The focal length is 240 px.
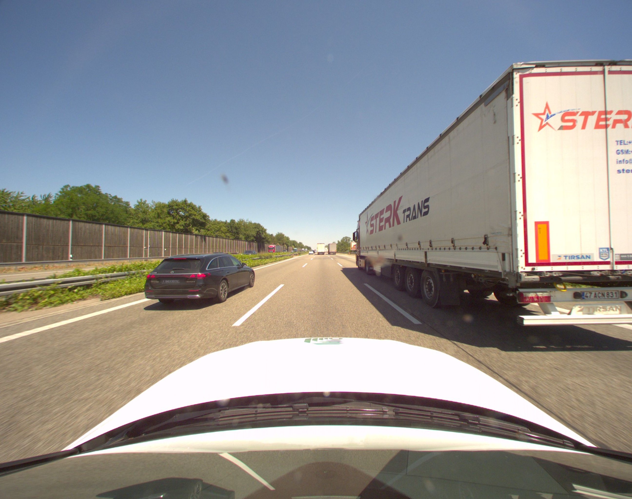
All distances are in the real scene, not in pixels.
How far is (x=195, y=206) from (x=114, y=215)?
53.5 feet

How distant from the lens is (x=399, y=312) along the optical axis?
5.73 m

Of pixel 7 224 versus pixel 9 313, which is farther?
pixel 7 224

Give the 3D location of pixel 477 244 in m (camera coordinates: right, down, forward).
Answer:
(2.71, -0.07, 4.09)

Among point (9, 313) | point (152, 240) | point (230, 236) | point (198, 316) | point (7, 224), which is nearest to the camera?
point (198, 316)

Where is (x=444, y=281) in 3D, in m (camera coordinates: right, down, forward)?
(2.82, 0.74, 5.39)

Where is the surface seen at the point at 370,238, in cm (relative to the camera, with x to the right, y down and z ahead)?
(275, -54, 1301)

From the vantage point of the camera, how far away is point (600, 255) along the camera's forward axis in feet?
8.65

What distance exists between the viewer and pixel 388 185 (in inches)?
366

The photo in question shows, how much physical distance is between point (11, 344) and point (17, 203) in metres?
62.2

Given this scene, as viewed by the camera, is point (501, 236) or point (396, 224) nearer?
point (501, 236)

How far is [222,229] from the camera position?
236 ft

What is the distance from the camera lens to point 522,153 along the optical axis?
10.3 ft

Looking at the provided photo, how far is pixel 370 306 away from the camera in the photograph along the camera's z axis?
6250 millimetres

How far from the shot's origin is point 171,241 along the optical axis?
43.4m

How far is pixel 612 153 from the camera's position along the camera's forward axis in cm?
225

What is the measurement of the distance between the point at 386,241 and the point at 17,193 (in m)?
65.6

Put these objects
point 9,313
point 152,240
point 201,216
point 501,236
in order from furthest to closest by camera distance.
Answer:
point 201,216 > point 152,240 > point 9,313 > point 501,236

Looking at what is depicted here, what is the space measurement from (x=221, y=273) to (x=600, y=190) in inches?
295

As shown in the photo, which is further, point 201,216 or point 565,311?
point 201,216

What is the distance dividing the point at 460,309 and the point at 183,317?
230 inches

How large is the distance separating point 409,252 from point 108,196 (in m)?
55.0

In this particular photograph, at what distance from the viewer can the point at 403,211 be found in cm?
771
